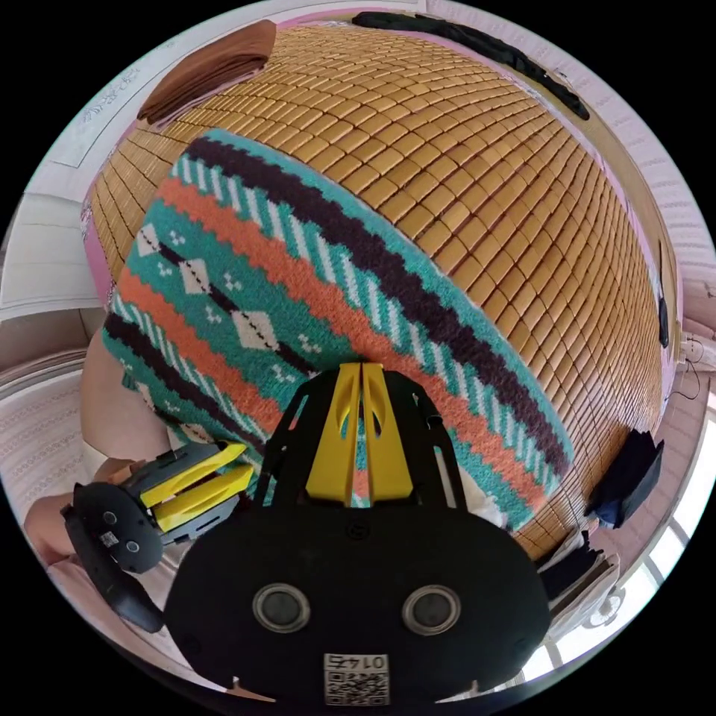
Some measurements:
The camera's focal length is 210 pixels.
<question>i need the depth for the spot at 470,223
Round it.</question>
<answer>17 centimeters</answer>
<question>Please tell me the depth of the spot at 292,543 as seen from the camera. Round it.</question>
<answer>4 centimeters</answer>
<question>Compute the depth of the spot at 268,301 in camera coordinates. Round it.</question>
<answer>13 centimeters</answer>
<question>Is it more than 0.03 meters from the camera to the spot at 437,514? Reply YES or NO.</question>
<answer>YES</answer>
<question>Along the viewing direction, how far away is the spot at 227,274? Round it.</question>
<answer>12 centimeters</answer>
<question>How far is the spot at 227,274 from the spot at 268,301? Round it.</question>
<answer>4 centimeters</answer>
